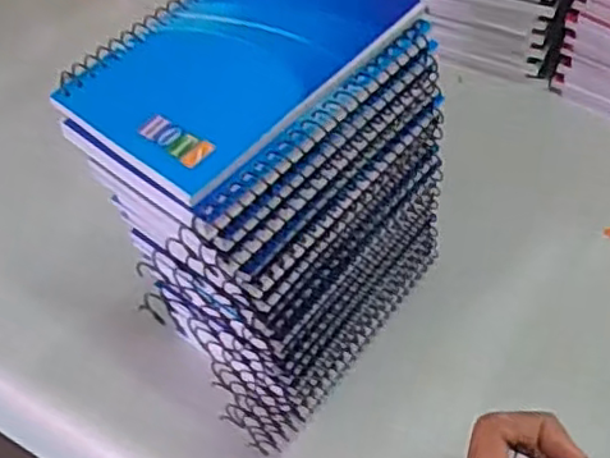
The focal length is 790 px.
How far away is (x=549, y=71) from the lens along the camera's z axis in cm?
51.8

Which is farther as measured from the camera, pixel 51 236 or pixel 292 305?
pixel 51 236

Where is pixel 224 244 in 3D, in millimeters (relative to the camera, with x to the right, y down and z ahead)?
(-29, 6, 288)

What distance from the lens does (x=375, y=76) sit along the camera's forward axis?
31.3cm

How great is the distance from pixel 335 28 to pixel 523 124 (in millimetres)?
192

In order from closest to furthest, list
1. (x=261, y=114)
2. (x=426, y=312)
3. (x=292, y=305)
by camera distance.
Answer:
(x=261, y=114) → (x=292, y=305) → (x=426, y=312)

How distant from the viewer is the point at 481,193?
1.503 feet

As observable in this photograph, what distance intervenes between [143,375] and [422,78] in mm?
212

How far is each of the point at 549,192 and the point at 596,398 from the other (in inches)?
4.78

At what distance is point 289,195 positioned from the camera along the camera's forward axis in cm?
30.4

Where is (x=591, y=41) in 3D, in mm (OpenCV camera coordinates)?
(177, -116, 490)

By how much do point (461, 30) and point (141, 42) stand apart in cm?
27.1

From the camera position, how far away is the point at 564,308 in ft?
1.40

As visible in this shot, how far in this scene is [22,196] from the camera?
49.5 centimetres

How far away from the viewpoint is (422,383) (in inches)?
16.24

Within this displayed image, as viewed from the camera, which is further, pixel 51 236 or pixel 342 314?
pixel 51 236

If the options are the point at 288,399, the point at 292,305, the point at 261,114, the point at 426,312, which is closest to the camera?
the point at 261,114

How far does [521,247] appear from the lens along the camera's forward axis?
17.41 inches

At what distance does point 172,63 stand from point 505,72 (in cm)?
28.7

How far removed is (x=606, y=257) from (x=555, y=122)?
3.42 inches

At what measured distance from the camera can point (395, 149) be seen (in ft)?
1.15

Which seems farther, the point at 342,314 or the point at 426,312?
the point at 426,312

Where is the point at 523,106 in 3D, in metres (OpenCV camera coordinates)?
(0.131, -0.073, 0.473)
